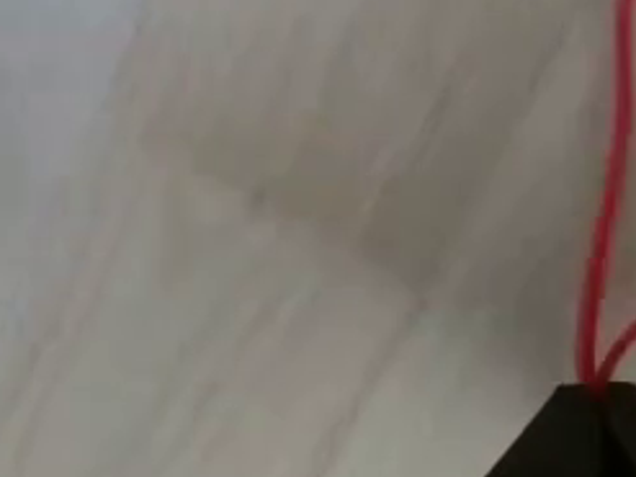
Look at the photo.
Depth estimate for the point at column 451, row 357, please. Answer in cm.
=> I'd say 11.1 cm.
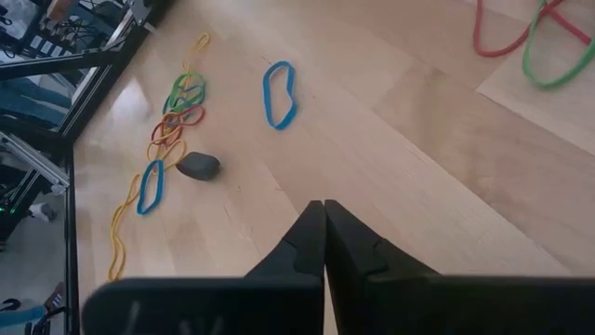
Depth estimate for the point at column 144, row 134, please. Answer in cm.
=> I'd say 42.9 cm.
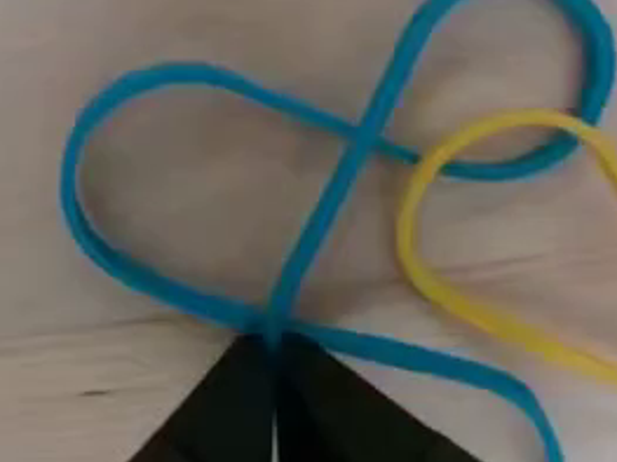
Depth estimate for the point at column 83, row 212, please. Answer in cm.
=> I'd say 9.5 cm.
